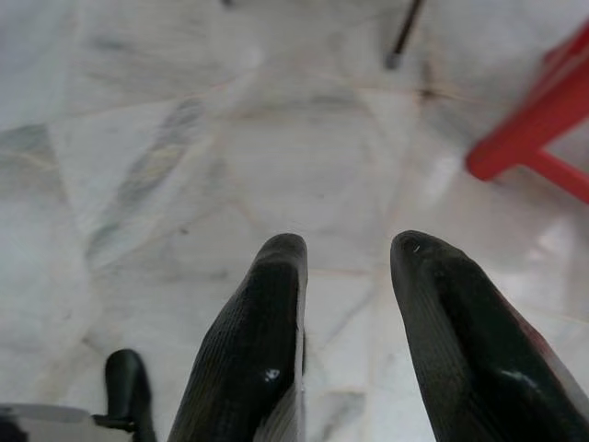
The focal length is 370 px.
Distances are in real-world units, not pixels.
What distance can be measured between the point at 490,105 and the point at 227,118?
0.585 m

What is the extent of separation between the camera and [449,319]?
0.209 ft

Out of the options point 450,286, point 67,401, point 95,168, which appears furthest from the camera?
point 95,168

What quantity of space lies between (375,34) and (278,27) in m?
0.227

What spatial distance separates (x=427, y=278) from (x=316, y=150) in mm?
742

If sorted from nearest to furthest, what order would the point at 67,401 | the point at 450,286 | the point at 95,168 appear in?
1. the point at 450,286
2. the point at 67,401
3. the point at 95,168

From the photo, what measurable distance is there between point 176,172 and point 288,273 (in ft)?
2.484

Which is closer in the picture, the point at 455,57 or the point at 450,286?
the point at 450,286

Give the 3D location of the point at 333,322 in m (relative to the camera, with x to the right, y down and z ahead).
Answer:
(0.070, 0.190, 0.664)

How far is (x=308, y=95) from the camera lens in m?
0.833

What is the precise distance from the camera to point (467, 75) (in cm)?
83.9

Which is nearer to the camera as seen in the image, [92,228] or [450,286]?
[450,286]

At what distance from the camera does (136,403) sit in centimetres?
62.0

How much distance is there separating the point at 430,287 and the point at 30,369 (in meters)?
0.827

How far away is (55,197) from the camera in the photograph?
782 mm

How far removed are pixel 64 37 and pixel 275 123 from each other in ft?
1.827

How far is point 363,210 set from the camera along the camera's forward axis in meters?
0.738

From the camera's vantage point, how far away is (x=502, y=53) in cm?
84.6

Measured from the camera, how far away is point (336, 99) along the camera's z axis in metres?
0.829

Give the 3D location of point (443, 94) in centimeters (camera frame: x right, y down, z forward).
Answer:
(33.2, -27.1, 83.0)

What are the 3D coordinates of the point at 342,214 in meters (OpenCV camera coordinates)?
(0.096, -0.004, 0.737)

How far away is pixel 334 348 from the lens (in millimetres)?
651
